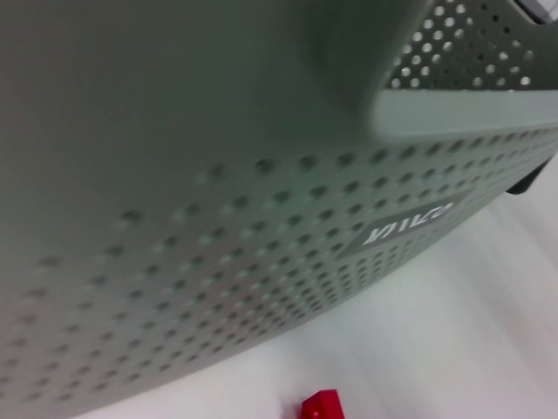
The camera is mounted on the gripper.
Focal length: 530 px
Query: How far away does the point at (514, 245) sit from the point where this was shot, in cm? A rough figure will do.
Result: 41 cm.
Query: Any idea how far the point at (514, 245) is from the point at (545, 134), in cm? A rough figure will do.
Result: 26 cm.
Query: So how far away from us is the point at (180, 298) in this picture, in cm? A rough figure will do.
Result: 12 cm.
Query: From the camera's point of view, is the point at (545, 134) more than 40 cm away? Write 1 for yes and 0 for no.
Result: 0
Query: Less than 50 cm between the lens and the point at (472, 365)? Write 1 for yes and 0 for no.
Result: 1
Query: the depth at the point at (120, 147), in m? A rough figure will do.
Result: 0.07 m.
